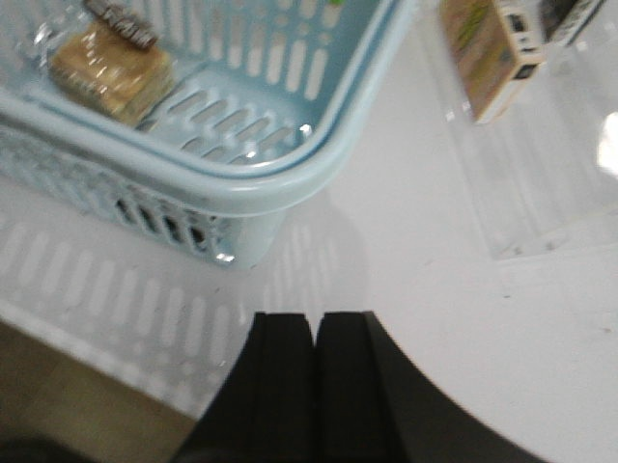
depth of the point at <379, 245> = 16.1 in
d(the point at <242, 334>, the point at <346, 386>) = 11.2 in
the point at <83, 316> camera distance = 13.9 in
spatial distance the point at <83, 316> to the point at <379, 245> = 9.4 in
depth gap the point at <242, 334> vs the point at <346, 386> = 10.8 in
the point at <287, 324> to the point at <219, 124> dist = 13.9 in
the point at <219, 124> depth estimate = 17.2 in
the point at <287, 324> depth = 4.3 in
